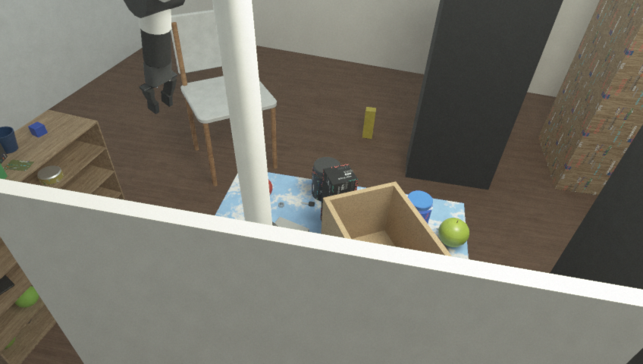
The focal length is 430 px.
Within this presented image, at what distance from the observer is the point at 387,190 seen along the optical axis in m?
1.107

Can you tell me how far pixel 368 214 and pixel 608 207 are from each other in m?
0.642

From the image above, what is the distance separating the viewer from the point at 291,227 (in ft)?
3.777

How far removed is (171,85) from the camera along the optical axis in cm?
93.1

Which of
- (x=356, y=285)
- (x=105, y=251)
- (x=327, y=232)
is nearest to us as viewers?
(x=356, y=285)

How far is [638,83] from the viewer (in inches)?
84.27

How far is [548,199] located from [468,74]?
3.158 feet

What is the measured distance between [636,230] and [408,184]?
1604mm

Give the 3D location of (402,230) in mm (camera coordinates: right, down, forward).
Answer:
(207, 123, 1109)

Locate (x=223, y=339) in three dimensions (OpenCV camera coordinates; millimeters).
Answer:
(-134, 215, 592)

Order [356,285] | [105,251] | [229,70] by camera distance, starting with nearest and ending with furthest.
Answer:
[356,285] < [105,251] < [229,70]

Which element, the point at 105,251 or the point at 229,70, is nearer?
the point at 105,251

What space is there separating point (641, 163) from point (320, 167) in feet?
2.616

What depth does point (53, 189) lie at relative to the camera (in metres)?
0.481

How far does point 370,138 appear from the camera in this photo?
294.6 centimetres

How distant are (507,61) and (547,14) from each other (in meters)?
0.255

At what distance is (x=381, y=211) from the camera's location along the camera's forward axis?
3.790ft

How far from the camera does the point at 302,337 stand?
548mm

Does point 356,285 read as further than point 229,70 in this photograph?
No

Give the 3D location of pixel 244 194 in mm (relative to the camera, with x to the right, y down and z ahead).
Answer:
(-154, 25, 865)

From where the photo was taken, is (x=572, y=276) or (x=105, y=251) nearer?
(x=105, y=251)

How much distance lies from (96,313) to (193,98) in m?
1.914

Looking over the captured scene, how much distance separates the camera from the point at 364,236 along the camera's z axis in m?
1.191
